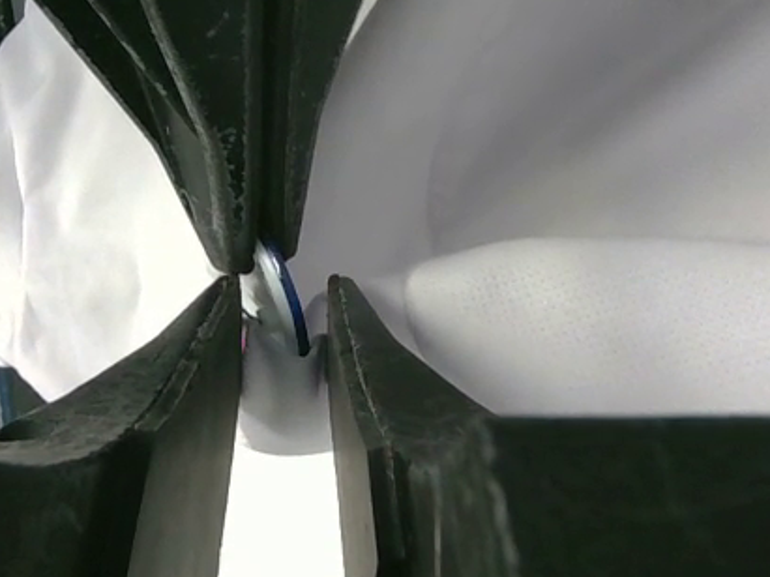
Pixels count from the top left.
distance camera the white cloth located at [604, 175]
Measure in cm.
16.8
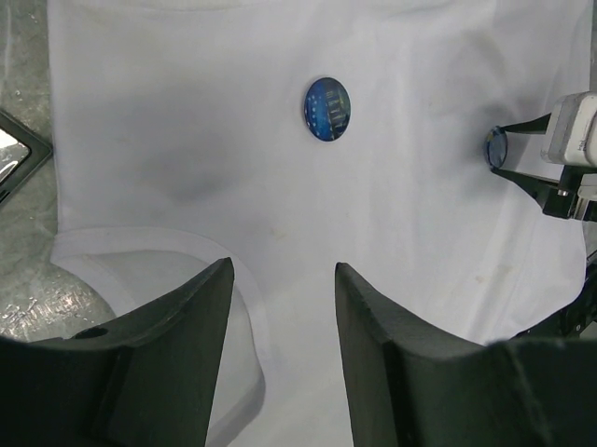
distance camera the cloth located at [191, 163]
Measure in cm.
22.4
